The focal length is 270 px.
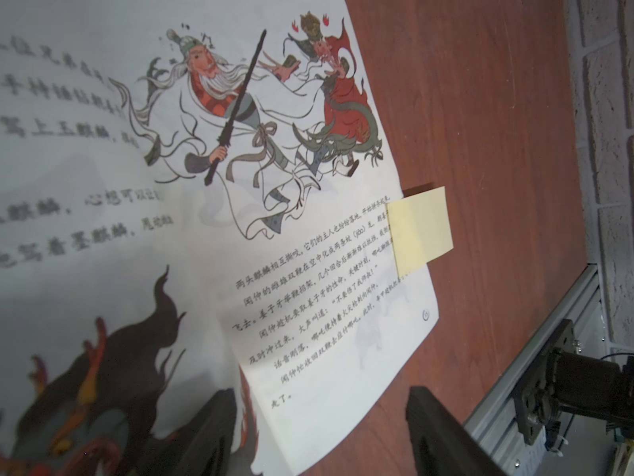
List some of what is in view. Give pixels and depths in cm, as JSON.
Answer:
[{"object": "book", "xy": [319, 329], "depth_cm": 15.6}]

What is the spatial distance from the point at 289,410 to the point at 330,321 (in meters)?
0.05

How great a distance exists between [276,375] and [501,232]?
0.940 ft

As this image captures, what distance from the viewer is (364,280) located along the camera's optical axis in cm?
17.6

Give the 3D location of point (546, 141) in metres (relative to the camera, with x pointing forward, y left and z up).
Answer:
(0.373, -0.332, 0.131)

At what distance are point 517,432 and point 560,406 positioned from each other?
0.250 ft

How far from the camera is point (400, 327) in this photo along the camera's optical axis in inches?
7.70

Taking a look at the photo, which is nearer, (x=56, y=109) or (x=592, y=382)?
(x=56, y=109)

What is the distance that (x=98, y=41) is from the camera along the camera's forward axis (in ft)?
0.34

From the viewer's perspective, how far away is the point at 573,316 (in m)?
0.41

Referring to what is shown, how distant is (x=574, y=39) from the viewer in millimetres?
434

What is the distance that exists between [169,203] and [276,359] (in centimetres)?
8.9

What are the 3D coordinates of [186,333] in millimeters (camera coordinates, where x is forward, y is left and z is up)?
(115, 55, -38)

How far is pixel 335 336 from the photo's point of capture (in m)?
0.16

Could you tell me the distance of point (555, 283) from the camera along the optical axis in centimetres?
39.2

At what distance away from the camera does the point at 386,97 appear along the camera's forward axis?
19.2 cm

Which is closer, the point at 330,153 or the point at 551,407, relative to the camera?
the point at 330,153

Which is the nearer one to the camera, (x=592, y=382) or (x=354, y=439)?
(x=354, y=439)
